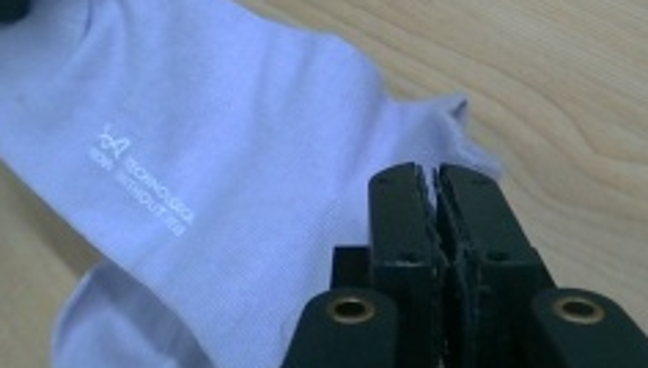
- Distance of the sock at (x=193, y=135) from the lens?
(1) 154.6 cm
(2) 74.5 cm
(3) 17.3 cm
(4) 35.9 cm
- (3) 17.3 cm
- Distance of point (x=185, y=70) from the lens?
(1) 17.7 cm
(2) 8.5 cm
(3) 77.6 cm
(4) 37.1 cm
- (1) 17.7 cm
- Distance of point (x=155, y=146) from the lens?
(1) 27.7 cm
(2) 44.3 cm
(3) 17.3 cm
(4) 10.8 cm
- (3) 17.3 cm
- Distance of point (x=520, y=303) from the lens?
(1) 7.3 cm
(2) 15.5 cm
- (1) 7.3 cm
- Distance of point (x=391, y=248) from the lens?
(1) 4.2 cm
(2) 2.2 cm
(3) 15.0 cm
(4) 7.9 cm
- (4) 7.9 cm
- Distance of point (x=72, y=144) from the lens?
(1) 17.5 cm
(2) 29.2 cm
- (1) 17.5 cm
